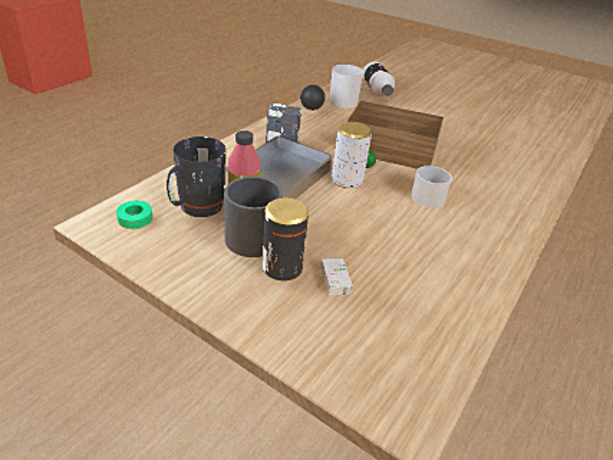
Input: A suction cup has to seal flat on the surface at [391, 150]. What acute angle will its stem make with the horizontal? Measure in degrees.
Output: 0 degrees
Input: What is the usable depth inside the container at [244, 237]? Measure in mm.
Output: 93 millimetres
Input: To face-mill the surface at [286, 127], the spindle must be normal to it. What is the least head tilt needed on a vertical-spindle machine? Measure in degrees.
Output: 90 degrees
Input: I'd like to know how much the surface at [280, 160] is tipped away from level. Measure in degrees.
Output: 0 degrees
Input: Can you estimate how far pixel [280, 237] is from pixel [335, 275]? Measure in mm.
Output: 117 millimetres
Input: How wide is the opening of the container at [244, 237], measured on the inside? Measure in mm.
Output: 87 millimetres
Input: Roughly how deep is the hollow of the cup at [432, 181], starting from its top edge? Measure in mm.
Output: 53 millimetres
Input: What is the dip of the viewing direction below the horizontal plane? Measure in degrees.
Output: 38 degrees
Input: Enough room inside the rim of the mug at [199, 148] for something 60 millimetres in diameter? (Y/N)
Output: Y
